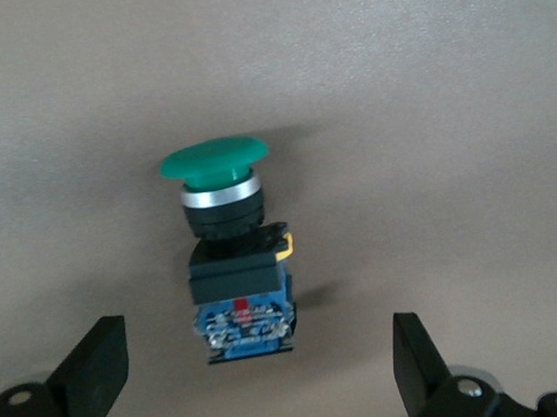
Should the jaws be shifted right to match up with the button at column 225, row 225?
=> no
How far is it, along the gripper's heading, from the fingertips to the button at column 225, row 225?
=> 0.4 inches
